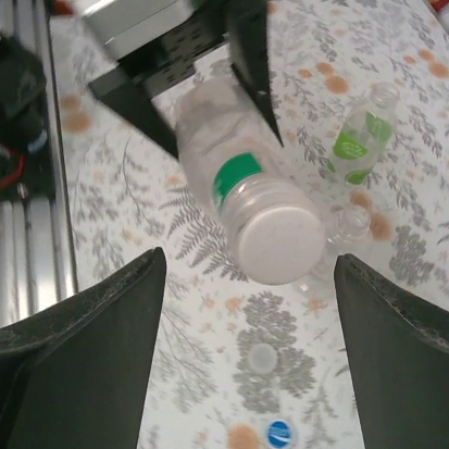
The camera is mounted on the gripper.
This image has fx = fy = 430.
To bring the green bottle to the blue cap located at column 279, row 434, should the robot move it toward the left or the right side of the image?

left

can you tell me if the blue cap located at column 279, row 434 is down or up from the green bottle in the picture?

down

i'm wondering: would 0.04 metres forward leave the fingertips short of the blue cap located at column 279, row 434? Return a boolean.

false

